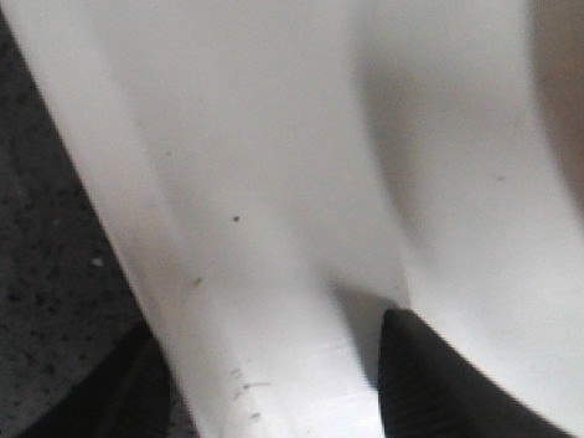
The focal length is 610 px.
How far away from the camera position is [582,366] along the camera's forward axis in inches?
5.14

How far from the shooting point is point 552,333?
12.8cm

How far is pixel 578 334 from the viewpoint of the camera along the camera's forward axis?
0.128m

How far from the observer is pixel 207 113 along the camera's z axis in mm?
112

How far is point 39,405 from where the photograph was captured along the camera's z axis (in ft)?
0.407

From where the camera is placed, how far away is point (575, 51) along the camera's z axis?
0.374ft

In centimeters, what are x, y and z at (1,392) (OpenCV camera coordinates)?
(-5.8, 3.5, 12.3)

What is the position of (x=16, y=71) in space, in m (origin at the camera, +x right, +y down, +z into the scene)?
(-0.049, -0.026, 0.107)

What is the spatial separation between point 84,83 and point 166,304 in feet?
0.146

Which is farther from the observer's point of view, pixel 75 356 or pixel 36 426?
pixel 75 356

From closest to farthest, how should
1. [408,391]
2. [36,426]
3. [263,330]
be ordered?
[36,426], [408,391], [263,330]

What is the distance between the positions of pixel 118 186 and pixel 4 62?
29 mm

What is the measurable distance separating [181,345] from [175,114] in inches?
1.88

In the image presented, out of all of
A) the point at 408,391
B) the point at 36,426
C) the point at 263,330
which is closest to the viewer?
the point at 36,426

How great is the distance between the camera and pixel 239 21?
111 millimetres

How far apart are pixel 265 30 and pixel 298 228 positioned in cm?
3.8

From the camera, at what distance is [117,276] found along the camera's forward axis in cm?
12.1

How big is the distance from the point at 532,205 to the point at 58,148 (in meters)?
0.090

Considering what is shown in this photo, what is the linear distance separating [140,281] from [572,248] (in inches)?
3.29

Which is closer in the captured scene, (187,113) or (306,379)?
(187,113)

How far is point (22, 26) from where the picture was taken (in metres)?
0.102

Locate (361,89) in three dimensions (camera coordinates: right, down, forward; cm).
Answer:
(1.3, -2.5, 11.6)

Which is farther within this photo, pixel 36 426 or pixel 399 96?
pixel 399 96
